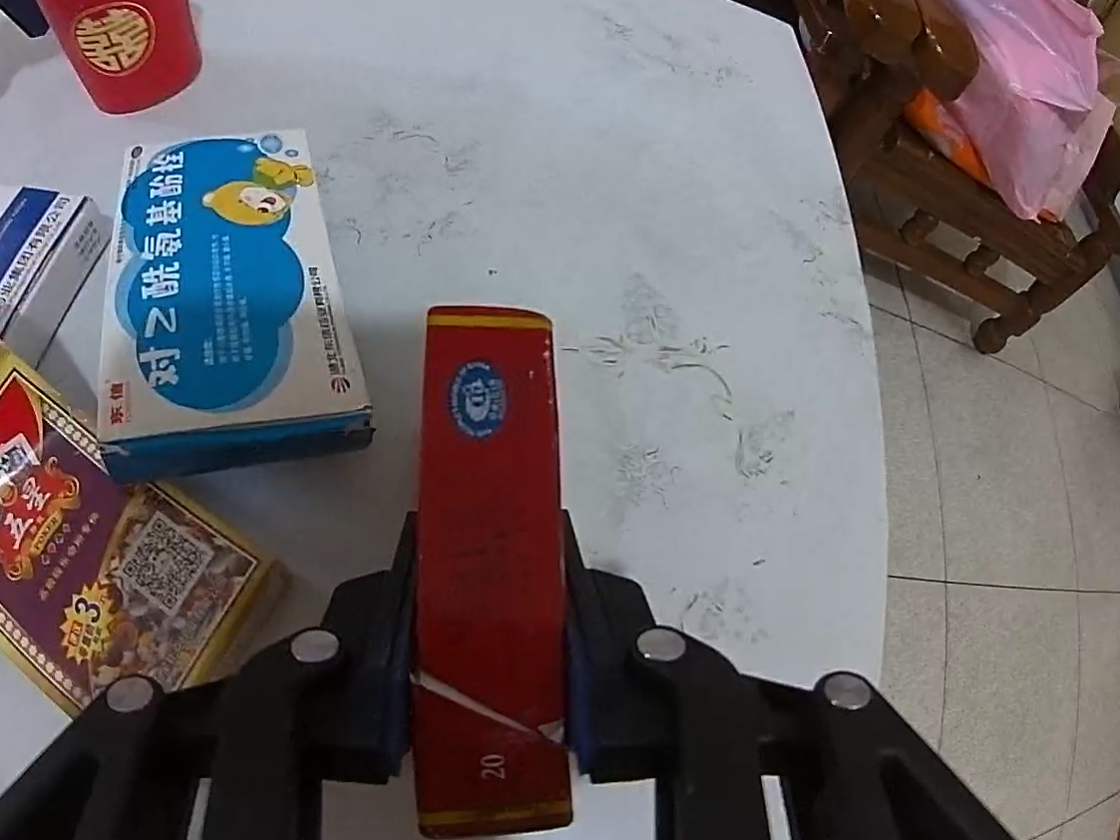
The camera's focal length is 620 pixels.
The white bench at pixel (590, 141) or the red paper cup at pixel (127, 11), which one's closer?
red paper cup
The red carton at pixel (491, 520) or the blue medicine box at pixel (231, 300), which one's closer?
red carton
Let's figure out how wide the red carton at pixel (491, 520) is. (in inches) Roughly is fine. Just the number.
1
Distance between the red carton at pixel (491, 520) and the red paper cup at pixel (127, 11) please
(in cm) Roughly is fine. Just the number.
20
